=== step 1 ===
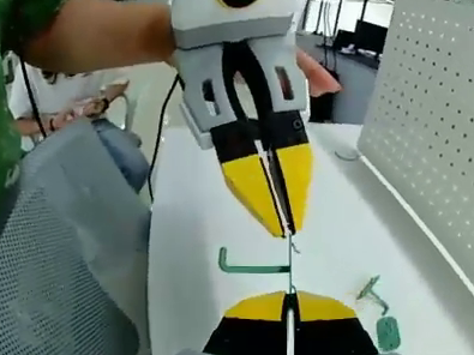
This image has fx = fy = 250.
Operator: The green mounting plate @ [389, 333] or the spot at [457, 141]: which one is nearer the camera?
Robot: Looks like the green mounting plate @ [389, 333].
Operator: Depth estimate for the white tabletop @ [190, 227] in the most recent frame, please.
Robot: Looks like 353 mm.
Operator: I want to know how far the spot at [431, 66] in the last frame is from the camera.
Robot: About 285 mm from the camera.
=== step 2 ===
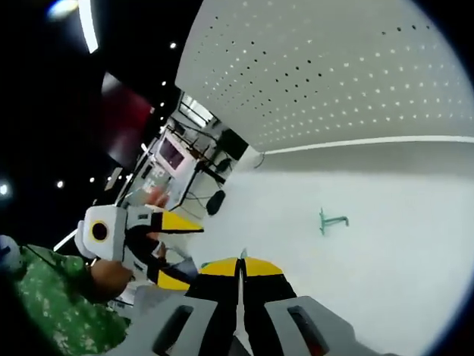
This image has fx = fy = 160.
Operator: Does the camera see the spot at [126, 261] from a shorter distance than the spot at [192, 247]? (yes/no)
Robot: yes
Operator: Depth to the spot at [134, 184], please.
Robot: 4905 mm or so.
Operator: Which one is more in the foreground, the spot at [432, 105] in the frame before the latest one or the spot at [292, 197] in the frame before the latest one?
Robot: The spot at [292, 197] in the frame before the latest one is nearer the lens.
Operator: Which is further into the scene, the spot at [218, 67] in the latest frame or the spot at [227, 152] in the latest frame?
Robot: The spot at [227, 152] in the latest frame is the more distant one.
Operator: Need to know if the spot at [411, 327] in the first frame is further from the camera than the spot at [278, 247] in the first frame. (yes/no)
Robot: no
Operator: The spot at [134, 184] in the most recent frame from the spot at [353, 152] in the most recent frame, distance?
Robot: About 6079 mm, straight-line.
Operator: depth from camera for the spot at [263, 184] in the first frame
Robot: The depth is 131 mm.
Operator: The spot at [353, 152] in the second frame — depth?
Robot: Somewhere near 239 mm.
